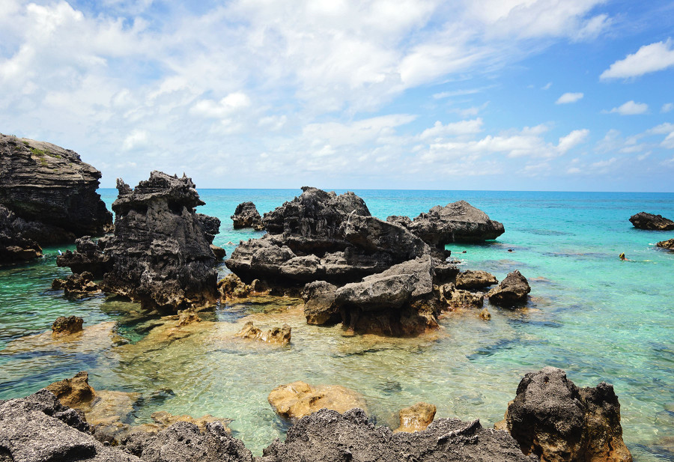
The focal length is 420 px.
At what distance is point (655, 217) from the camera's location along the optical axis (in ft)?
142

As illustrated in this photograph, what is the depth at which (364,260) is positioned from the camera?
1543 centimetres

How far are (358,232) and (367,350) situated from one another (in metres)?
5.11

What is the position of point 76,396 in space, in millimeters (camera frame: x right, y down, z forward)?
(-4593, 2913, 7406)

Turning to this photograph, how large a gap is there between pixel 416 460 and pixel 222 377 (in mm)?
5369

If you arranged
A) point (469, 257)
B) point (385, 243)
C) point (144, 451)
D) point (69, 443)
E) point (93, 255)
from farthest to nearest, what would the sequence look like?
1. point (469, 257)
2. point (93, 255)
3. point (385, 243)
4. point (144, 451)
5. point (69, 443)

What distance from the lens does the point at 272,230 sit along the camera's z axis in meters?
24.9

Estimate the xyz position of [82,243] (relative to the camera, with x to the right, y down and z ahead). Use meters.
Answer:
(-11.00, 0.55, 18.20)

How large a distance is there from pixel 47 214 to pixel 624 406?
3260 centimetres

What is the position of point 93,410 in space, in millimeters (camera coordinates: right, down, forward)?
(-4161, 3068, 7184)

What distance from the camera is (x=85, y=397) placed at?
752 cm

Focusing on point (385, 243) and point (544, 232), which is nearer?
point (385, 243)

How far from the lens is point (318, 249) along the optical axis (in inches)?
781

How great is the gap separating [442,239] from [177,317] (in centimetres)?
1556

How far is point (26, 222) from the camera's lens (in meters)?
27.7

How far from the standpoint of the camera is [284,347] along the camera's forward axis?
10555 mm

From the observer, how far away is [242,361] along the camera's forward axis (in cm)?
968

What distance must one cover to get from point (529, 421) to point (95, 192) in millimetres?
34978

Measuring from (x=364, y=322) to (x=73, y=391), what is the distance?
275 inches

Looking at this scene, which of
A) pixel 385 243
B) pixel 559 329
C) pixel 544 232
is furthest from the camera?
pixel 544 232

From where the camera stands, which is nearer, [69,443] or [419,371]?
[69,443]

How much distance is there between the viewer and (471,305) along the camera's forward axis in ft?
49.0

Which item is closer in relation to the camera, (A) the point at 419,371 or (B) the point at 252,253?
(A) the point at 419,371
